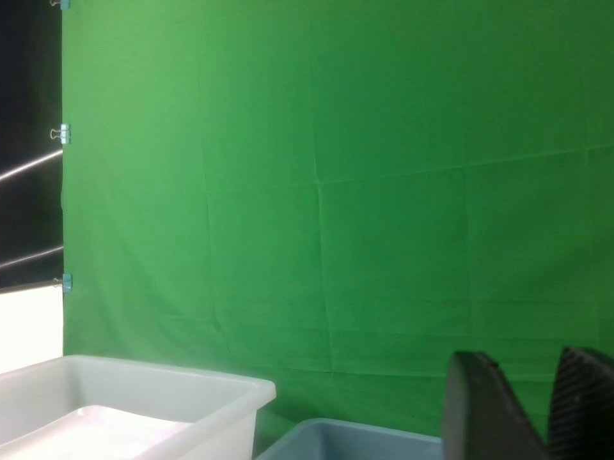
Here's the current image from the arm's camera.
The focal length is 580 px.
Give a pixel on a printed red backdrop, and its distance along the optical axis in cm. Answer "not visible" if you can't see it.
not visible
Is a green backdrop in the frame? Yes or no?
Yes
